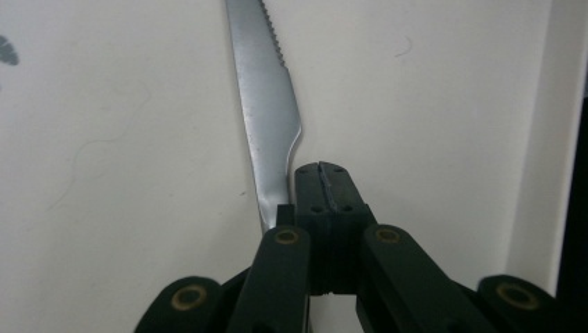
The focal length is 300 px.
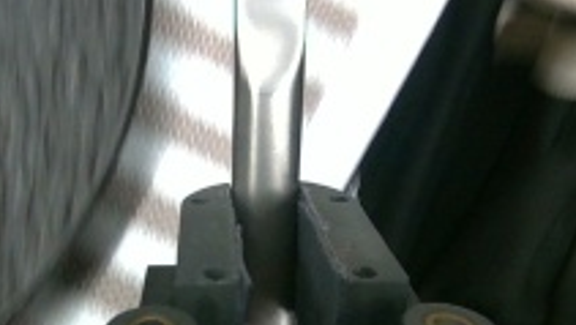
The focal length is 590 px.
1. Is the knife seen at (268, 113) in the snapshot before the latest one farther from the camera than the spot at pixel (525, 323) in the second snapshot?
no
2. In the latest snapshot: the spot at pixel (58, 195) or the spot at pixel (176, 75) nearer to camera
spot at pixel (58, 195)
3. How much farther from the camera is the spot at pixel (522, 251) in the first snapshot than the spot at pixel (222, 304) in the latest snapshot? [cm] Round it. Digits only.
4
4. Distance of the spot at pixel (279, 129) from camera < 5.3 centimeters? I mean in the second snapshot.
no
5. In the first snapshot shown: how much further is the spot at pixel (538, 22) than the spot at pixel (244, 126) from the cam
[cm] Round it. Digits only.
2
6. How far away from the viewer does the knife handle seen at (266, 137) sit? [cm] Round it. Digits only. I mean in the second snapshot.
11
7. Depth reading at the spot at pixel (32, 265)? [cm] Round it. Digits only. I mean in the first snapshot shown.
10
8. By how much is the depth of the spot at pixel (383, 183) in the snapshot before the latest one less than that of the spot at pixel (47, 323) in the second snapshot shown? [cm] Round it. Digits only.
2
